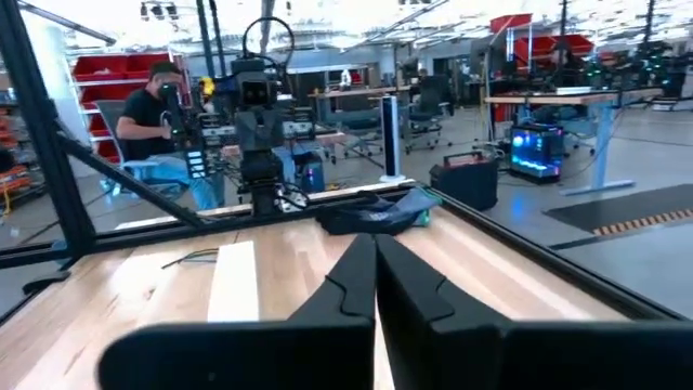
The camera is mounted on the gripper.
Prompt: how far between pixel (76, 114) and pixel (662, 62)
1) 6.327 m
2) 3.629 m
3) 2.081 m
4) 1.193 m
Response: 1)

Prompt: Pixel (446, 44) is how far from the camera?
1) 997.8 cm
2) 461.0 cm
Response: 2)

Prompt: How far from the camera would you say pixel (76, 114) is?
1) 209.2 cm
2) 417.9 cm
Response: 2)

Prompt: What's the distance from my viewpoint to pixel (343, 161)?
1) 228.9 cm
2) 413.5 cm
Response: 2)

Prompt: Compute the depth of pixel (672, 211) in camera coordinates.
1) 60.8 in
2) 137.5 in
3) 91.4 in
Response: 3)

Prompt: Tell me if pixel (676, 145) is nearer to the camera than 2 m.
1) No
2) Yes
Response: 1)

